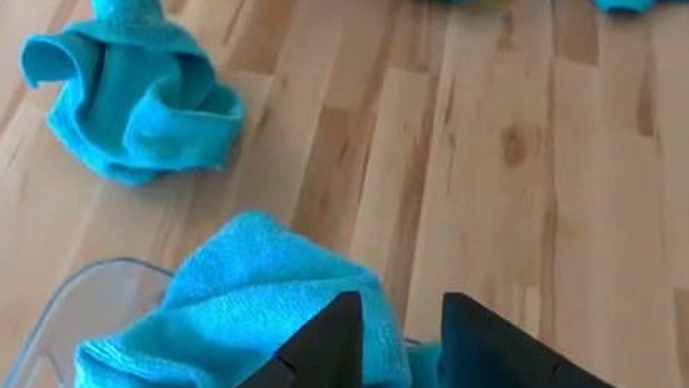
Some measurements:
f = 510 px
the blue towel at pixel (260, 278) L-R distance from jaws: left by 0.056 m
end effector to the blue towel at pixel (260, 278) axial: 0.115 m
